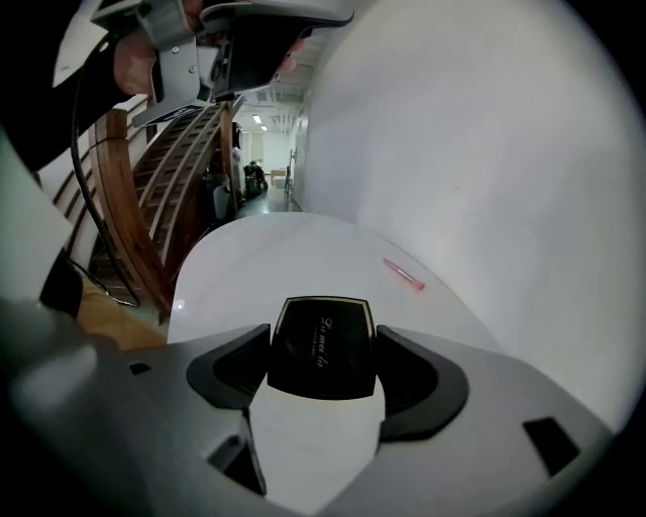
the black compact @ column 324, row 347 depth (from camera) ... 0.094 m
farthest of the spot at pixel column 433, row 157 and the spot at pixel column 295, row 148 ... The spot at pixel column 295, row 148
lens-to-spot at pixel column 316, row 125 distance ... 1.491 m
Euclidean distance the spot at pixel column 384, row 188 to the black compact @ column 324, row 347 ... 0.610 m
